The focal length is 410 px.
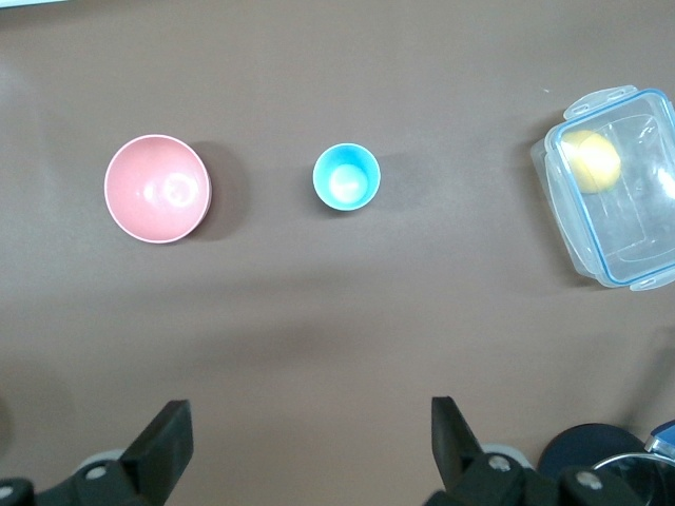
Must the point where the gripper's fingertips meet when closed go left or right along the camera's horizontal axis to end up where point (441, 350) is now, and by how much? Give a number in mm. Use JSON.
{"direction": "right", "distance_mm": 149}

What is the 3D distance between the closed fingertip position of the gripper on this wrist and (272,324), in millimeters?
412

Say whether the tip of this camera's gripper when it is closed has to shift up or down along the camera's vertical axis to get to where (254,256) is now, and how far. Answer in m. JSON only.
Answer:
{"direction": "up", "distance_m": 0.057}

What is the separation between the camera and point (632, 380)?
21.47 inches

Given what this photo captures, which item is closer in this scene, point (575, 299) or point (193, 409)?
point (575, 299)

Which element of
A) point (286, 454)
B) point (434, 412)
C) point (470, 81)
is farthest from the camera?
point (286, 454)

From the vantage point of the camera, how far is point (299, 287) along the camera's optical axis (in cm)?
56.1

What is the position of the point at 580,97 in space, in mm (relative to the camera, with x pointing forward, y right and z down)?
(526, 313, -205)

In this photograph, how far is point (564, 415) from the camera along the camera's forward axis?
1.814ft

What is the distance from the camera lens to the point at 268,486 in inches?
22.84

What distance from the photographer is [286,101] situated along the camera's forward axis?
545 mm

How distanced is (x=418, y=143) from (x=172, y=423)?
18.95 inches

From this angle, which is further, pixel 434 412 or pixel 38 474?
pixel 38 474

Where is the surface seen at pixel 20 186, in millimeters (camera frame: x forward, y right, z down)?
(573, -453, -97)

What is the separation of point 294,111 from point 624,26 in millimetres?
436

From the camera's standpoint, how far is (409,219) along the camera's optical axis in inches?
21.54

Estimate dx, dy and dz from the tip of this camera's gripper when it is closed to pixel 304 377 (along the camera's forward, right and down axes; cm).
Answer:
(40.5, -3.9, 11.2)

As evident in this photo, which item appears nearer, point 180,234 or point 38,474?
point 180,234

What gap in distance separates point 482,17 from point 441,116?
0.14m

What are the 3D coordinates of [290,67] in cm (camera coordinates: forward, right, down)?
(54.2, -6.6, -24.9)

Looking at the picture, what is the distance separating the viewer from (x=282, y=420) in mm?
574

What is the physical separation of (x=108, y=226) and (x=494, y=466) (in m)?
0.60

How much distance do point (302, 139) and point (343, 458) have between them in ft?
1.46

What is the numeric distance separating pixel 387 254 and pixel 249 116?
26.3 centimetres

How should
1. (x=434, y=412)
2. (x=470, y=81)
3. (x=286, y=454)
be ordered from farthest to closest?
(x=286, y=454)
(x=470, y=81)
(x=434, y=412)

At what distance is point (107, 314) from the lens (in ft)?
1.90

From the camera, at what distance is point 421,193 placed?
1.785 feet
